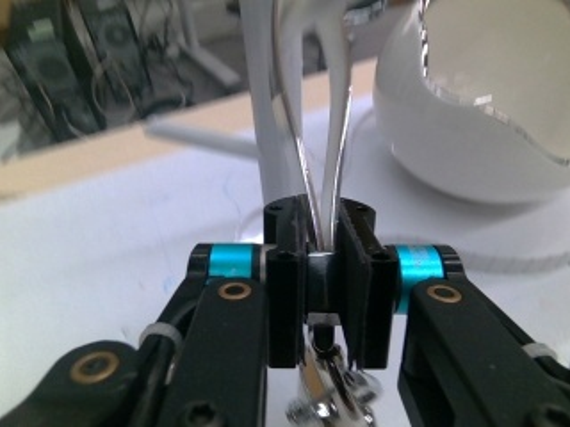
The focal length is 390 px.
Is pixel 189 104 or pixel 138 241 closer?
pixel 138 241

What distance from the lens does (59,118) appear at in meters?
1.320

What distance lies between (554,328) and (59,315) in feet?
0.858

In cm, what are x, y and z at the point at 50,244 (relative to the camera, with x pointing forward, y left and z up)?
(24.1, 14.9, -2.0)

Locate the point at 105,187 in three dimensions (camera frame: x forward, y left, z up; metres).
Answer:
(0.275, 0.129, 0.019)

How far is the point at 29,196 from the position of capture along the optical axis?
0.270 meters

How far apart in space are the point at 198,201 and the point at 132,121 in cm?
132.1

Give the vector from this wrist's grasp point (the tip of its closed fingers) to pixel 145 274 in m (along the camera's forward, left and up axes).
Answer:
(0.111, 0.090, -0.029)

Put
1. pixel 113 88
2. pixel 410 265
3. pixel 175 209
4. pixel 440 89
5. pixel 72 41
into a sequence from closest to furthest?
pixel 410 265, pixel 440 89, pixel 175 209, pixel 72 41, pixel 113 88

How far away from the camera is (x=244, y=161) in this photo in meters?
0.289

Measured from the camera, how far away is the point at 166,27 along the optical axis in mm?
1948

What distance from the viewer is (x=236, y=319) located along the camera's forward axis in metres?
0.061

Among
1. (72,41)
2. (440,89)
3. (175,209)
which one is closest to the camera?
(440,89)

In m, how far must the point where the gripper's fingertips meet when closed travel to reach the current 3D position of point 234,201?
0.155

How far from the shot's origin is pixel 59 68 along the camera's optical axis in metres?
1.200

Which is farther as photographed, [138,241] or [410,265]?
[138,241]

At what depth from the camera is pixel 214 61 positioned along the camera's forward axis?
1721 millimetres

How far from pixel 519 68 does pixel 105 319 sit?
290 mm

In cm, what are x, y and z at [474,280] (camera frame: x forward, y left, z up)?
(21.8, -10.6, -3.8)

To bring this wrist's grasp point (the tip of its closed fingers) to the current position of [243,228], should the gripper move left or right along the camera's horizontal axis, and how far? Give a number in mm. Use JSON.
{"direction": "left", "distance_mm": 33}

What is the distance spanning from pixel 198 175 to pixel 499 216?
199 millimetres

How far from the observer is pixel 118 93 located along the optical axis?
1514mm

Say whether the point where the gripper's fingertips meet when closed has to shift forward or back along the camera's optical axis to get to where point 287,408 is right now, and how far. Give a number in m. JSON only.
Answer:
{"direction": "forward", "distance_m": 0.061}

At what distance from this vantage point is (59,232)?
24.8cm

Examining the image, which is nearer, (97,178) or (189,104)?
(97,178)

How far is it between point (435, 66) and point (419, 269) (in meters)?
0.200

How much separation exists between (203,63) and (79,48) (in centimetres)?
53.2
